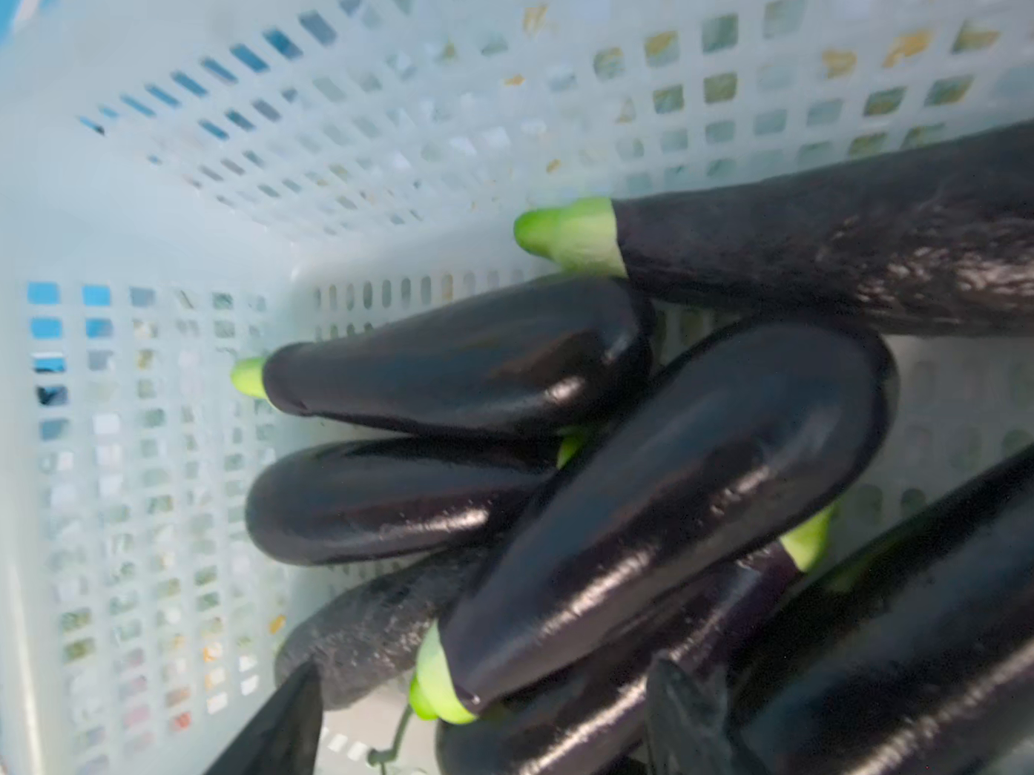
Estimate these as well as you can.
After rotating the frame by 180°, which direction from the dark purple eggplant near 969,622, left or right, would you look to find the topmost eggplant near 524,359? right
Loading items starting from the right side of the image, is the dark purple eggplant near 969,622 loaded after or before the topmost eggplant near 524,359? before
